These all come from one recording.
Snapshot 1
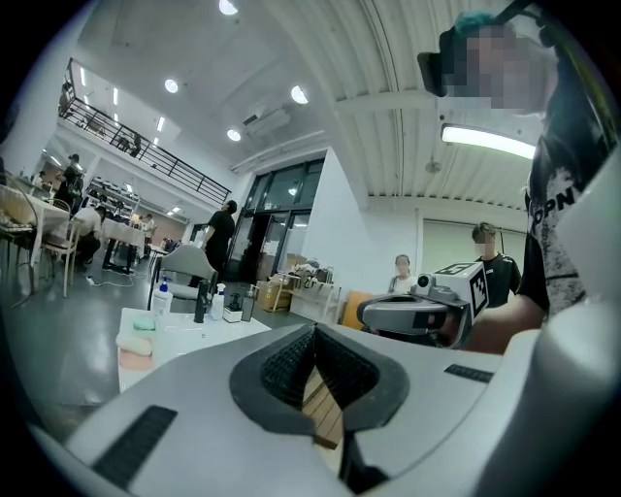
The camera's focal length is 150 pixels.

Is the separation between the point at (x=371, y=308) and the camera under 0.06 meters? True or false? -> false
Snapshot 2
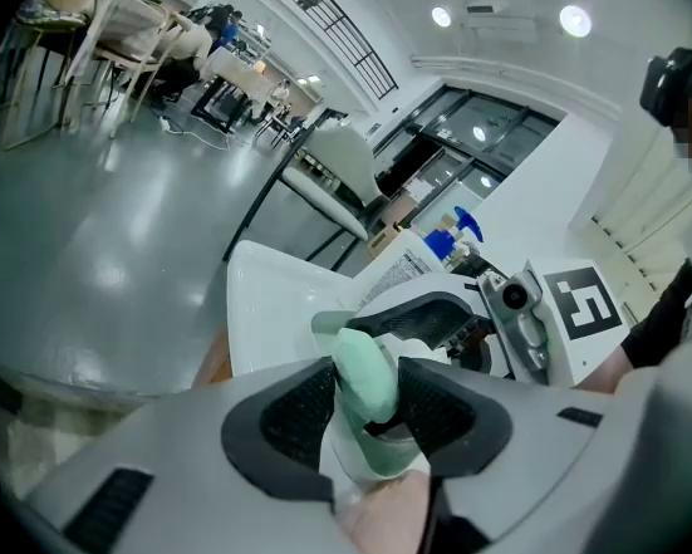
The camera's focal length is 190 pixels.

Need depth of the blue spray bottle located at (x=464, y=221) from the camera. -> about 0.16 meters
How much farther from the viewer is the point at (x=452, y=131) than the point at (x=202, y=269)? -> about 2.49 meters
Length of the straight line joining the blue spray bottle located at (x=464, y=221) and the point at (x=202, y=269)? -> about 0.82 meters
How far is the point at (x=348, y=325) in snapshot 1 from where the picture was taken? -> about 2.25 meters
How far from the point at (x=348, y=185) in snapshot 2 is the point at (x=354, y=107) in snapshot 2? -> about 6.03 meters
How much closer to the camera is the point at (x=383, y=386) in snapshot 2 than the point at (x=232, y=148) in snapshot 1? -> 4.73 meters
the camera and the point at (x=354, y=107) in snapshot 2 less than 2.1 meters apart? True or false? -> false
